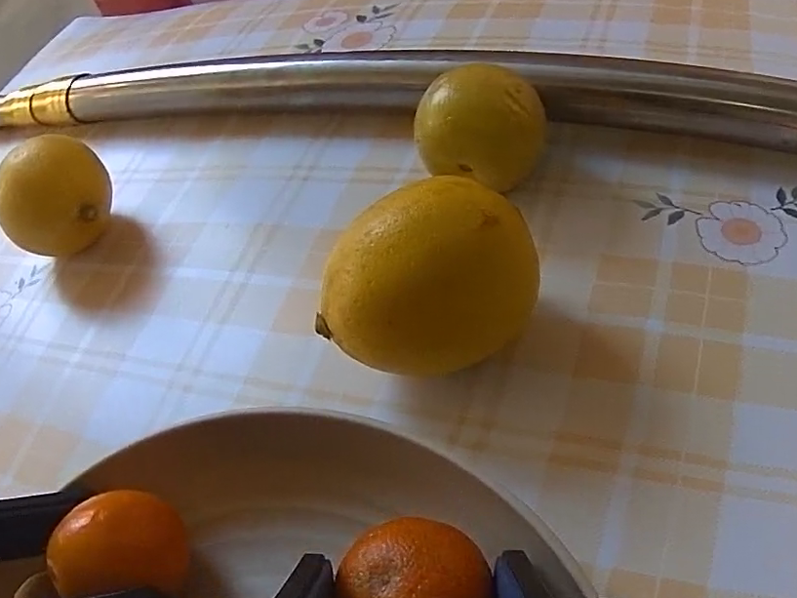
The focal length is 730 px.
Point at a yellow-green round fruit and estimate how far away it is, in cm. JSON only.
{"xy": [477, 115], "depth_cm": 23.0}
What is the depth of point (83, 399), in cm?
25.9
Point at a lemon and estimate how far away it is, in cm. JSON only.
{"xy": [434, 274], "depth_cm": 18.5}
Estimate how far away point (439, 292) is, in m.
0.186
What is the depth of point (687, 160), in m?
0.247
